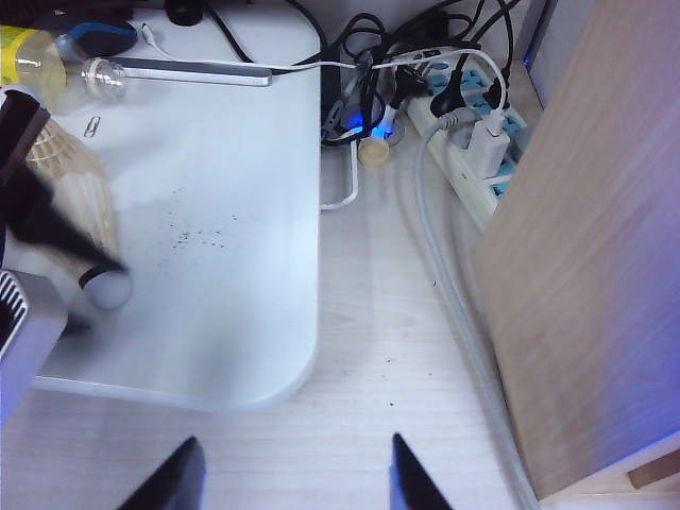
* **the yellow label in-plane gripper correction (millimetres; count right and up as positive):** (-268, +28)
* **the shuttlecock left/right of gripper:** left
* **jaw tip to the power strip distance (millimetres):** 377
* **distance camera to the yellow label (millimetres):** 390
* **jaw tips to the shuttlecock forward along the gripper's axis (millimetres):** 252
